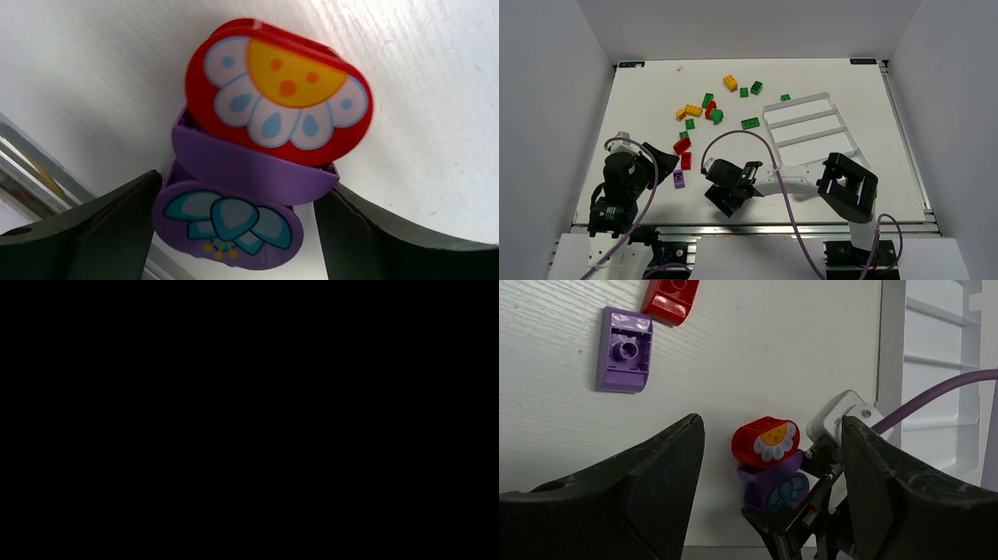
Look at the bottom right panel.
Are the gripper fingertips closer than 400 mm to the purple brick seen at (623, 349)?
Yep.
